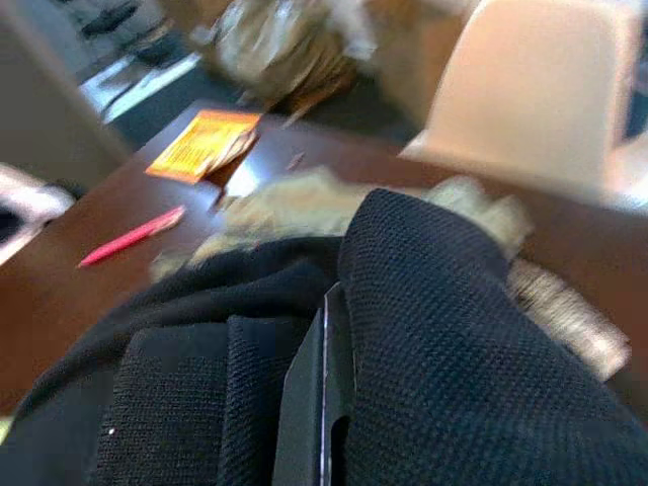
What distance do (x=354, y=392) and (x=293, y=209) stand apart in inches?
13.28

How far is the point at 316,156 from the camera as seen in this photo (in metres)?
0.463

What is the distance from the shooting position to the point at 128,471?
7.6cm

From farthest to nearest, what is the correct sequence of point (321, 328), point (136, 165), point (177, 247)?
point (136, 165)
point (177, 247)
point (321, 328)

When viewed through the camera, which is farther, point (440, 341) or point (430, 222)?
point (430, 222)

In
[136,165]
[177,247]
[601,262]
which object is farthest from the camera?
[136,165]

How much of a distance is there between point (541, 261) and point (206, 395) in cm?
26.4

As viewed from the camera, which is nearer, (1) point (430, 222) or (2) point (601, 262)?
(1) point (430, 222)

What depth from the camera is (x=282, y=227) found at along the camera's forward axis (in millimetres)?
375

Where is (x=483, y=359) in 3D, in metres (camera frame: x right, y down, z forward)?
(0.023, 0.017, 0.060)

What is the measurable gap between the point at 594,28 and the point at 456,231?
534mm

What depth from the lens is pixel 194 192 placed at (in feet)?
1.665

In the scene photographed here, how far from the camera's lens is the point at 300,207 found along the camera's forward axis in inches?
15.52

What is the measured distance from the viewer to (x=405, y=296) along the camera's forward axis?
0.069 m

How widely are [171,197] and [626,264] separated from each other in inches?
18.25

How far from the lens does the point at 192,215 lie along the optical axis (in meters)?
0.477

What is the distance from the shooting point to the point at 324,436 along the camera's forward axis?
60 mm

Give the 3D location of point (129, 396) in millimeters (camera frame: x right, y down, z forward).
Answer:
(-39, 31, 84)

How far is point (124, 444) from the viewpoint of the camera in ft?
0.258

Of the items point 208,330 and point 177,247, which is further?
point 177,247

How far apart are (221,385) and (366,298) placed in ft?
0.112

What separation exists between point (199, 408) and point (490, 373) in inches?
2.08

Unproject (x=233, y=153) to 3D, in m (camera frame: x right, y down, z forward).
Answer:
(-0.116, -0.112, 0.530)
